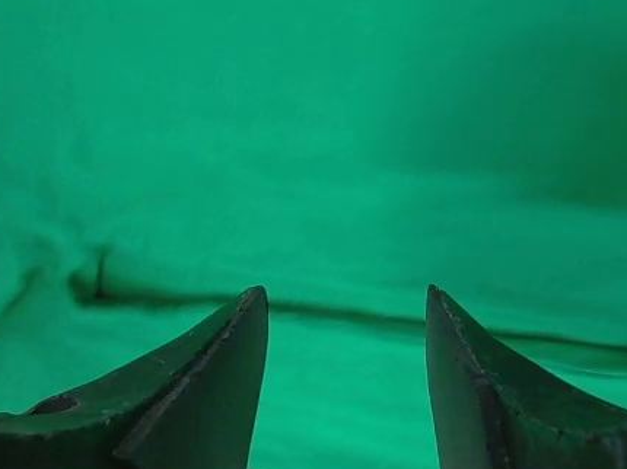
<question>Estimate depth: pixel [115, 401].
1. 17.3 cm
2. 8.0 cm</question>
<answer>2. 8.0 cm</answer>
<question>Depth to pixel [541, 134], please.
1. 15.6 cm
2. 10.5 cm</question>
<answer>1. 15.6 cm</answer>
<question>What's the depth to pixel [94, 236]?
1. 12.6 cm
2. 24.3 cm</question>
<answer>2. 24.3 cm</answer>
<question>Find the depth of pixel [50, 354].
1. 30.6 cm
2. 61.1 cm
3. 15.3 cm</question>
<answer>1. 30.6 cm</answer>
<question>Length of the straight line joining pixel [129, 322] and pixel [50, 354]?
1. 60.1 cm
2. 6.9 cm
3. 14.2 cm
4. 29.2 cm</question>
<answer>2. 6.9 cm</answer>
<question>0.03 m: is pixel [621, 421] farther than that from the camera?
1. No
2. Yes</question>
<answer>2. Yes</answer>
